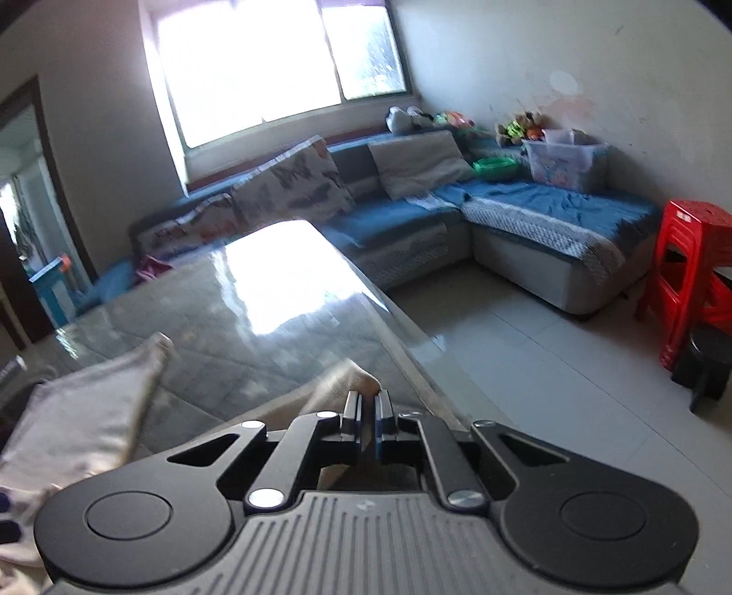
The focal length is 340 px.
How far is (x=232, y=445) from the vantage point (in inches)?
3.12

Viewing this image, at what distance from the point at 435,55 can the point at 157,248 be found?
241.0 centimetres

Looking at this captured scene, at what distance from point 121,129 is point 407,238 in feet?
5.85

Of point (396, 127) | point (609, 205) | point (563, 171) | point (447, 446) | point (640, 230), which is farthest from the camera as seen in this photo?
point (396, 127)

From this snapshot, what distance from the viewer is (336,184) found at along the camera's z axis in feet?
5.96

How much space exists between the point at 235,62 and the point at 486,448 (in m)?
2.93

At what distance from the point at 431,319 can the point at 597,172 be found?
3.686ft

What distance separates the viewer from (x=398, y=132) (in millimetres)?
2020

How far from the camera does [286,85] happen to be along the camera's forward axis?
219.5cm

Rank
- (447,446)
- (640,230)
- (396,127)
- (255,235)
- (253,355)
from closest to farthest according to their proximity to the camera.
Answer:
(447,446) → (253,355) → (255,235) → (640,230) → (396,127)

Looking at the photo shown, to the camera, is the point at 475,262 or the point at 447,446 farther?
the point at 475,262

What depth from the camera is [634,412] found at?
786mm

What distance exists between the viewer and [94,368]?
33.0 centimetres

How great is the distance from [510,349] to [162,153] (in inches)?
81.31

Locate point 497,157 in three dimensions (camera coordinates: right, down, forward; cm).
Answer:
(80.8, -98.4, 182.6)

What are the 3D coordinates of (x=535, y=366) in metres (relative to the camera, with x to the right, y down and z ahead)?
(0.581, 0.173, 1.057)

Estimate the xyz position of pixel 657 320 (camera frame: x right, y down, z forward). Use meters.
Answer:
(1.217, 0.016, 1.031)

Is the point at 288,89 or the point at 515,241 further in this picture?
the point at 288,89

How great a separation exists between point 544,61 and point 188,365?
212.6 cm

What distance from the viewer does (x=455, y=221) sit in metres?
1.53

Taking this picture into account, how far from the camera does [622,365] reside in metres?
0.94

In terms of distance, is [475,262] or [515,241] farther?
[475,262]

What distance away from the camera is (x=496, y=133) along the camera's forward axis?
1.80 m
